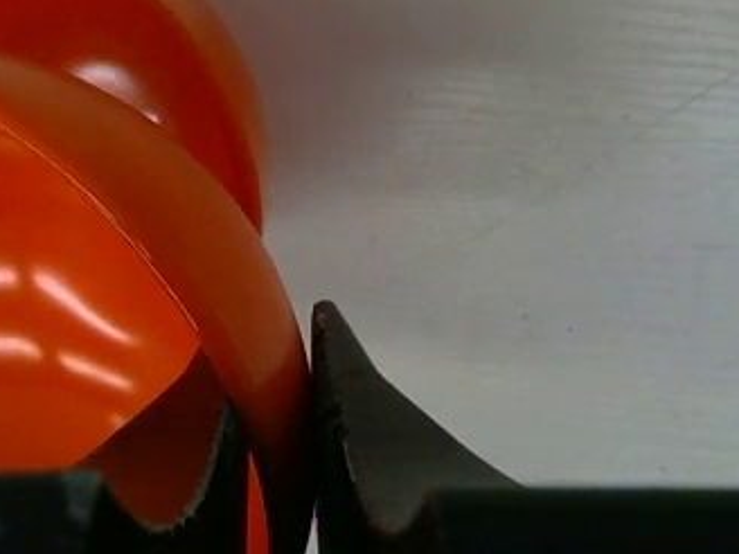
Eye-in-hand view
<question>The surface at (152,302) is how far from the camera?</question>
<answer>The camera is 0.173 meters from the surface at (152,302).</answer>
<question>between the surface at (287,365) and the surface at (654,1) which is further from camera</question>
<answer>The surface at (654,1) is farther.</answer>
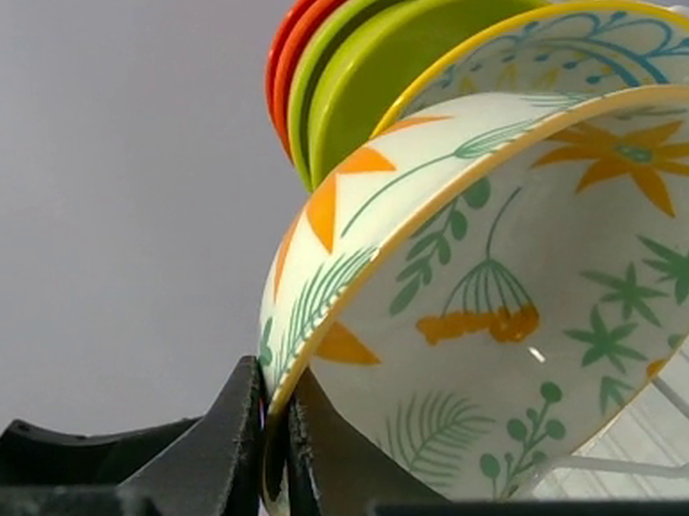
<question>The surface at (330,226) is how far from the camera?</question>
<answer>The camera is 0.127 meters from the surface at (330,226).</answer>
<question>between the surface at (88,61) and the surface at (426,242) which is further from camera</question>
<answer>The surface at (88,61) is farther.</answer>
